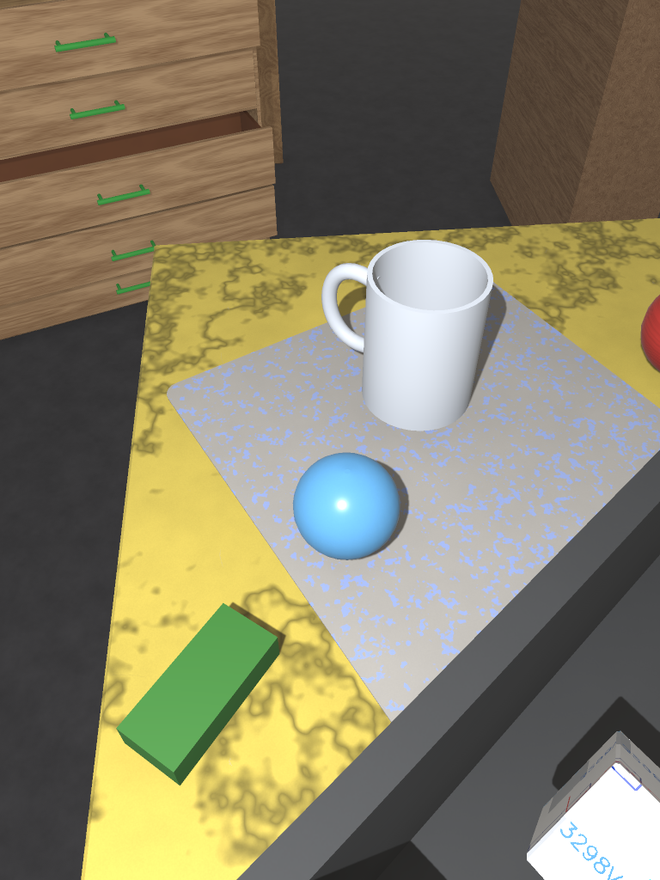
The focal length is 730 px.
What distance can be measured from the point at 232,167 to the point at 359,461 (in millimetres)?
1456

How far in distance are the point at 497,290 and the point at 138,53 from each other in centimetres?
122.1

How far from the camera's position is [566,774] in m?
0.321

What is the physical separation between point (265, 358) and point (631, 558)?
0.931 ft

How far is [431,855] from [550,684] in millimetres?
97

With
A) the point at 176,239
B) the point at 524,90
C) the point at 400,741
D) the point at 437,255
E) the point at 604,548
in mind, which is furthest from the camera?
the point at 524,90

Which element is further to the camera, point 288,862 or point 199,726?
point 199,726

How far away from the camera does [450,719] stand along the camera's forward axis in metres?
0.220

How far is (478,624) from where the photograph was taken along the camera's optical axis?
1.221ft

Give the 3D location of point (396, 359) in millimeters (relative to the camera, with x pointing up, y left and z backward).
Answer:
(47, -39, -425)

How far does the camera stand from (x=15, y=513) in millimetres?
1461

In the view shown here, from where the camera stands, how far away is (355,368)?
0.502 meters

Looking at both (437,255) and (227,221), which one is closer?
(437,255)

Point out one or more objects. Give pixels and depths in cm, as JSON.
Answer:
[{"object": "mug", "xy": [412, 342], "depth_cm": 41.1}]

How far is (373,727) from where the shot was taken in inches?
13.31

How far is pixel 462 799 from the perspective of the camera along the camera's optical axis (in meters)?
0.314

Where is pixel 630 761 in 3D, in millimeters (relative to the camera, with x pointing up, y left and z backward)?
(-85, -80, -193)

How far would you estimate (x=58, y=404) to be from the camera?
1669 mm
